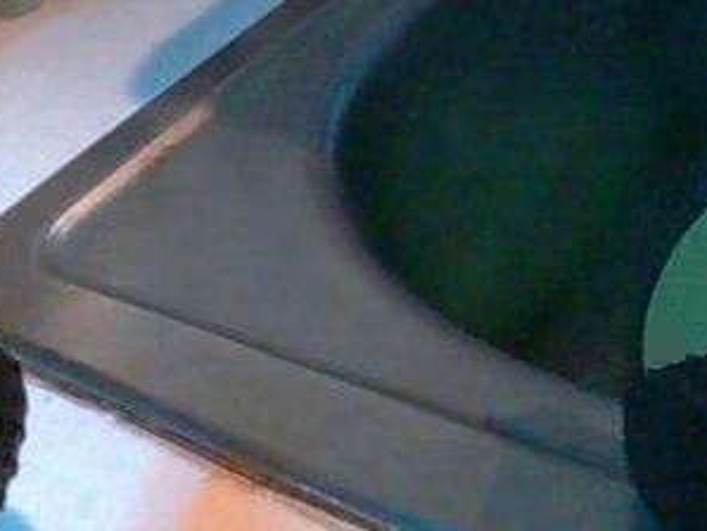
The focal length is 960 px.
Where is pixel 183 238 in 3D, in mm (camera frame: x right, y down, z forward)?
(-33, -5, 183)

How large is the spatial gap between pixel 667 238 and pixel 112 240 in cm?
25.4

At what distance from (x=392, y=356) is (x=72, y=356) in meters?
0.057

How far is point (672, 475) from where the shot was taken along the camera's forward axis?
9.4 cm

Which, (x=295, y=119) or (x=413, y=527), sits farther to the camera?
(x=295, y=119)

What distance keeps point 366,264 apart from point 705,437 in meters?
0.085

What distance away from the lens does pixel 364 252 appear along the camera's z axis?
0.568ft

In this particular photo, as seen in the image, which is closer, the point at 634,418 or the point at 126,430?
the point at 634,418

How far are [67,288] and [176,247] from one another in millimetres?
22

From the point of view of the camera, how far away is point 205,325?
160 millimetres

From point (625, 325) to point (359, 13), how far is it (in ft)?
0.542

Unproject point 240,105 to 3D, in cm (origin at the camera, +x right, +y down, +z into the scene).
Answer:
(-2.7, -3.7, 22.0)

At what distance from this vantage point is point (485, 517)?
0.382 feet

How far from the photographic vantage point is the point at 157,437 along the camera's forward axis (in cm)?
14.4

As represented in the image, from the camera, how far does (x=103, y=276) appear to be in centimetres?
17.9

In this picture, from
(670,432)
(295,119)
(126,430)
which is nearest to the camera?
(670,432)

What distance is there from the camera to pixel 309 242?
0.172 meters

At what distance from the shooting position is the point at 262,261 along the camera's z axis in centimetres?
17.1

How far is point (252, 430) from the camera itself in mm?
137

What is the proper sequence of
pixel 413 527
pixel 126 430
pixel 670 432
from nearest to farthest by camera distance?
pixel 670 432 → pixel 413 527 → pixel 126 430

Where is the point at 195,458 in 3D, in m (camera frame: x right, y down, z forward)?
(-0.024, 0.029, 0.139)
